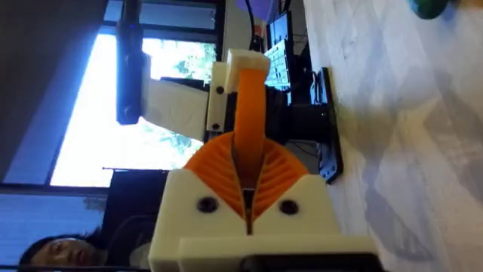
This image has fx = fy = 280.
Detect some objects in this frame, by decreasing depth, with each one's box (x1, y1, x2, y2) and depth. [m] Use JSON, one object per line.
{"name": "window", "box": [104, 0, 216, 29], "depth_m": 3.199}
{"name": "window", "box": [51, 34, 215, 187], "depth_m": 2.491}
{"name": "computer monitor", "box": [264, 39, 291, 91], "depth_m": 0.879}
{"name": "computer monitor", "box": [266, 11, 294, 51], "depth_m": 0.860}

